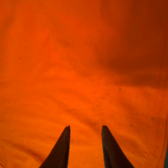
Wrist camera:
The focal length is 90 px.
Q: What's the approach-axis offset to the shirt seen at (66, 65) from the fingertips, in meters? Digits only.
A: 0.070
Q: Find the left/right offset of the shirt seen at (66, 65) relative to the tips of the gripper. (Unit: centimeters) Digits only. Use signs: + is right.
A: -2.5
